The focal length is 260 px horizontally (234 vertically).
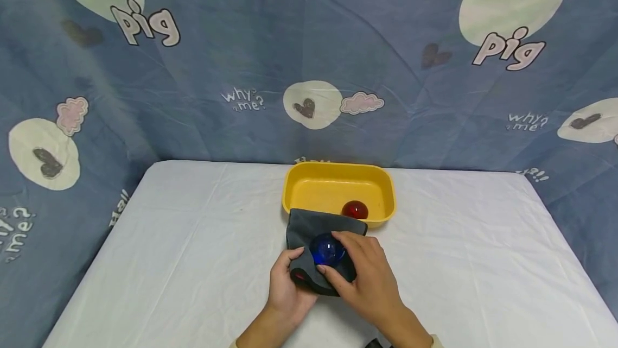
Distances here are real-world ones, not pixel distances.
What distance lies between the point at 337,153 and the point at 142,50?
1.484ft

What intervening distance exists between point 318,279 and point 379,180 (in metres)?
0.330

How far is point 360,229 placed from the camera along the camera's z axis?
1.553 ft

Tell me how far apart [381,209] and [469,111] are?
12.31 inches

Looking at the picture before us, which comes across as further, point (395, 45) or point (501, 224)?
point (501, 224)

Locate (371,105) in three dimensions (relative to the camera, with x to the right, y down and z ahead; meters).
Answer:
(0.132, -0.162, 0.546)

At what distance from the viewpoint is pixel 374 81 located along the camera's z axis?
50.5 cm

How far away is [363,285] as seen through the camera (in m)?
0.370

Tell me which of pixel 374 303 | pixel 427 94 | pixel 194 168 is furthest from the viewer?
pixel 194 168

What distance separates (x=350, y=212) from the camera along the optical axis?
565 mm

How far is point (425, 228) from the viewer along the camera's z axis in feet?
1.928

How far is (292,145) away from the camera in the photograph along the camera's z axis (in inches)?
25.48

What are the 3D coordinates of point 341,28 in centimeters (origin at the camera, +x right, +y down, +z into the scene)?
(5.3, -26.2, 41.5)

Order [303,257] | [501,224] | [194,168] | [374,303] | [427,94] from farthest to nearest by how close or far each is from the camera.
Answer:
[194,168] > [501,224] > [427,94] > [303,257] > [374,303]

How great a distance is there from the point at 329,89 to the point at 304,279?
373mm

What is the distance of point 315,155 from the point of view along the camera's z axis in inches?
26.85

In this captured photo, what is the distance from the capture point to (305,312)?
15.37 inches

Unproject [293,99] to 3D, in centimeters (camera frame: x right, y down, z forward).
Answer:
(-3.0, -16.6, 52.4)

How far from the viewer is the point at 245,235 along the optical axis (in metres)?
0.580

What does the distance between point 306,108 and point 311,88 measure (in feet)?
0.172

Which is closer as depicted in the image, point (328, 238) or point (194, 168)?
point (328, 238)

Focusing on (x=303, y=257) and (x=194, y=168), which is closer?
(x=303, y=257)

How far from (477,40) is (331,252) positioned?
1.534 feet
